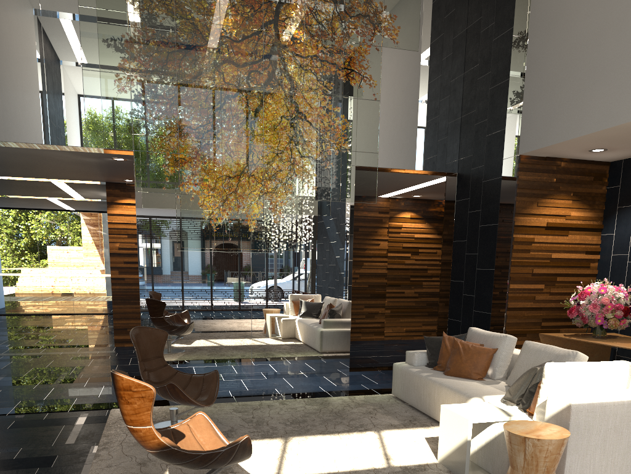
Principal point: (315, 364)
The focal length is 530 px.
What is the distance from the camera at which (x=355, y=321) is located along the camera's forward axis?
10591 millimetres

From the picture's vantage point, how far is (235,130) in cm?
573

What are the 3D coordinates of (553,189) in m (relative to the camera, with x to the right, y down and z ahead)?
(2.85, -2.10, 6.37)

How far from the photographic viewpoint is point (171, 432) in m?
3.39

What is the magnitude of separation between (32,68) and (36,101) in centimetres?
34

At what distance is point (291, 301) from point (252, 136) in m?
2.18

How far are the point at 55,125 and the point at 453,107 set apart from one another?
5.08m

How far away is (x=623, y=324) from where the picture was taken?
5822mm

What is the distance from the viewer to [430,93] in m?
7.18

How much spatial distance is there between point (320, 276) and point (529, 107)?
3.15 meters

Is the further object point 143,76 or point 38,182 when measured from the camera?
point 38,182

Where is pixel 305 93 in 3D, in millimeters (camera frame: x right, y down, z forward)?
(-105, -2986, 5856)

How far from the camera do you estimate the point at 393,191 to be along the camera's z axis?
944 cm

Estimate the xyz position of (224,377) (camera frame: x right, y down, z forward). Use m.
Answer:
(-1.22, 0.17, 7.12)

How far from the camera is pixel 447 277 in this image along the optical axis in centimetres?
785

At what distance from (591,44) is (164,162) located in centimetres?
438

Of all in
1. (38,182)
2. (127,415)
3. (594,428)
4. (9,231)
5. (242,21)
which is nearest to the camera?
(127,415)

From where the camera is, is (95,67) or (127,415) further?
(95,67)

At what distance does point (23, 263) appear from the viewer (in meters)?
14.3

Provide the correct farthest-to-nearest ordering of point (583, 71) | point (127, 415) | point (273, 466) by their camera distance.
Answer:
point (583, 71) > point (273, 466) > point (127, 415)

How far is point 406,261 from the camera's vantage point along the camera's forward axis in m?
10.6

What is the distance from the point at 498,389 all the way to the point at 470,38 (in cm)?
510
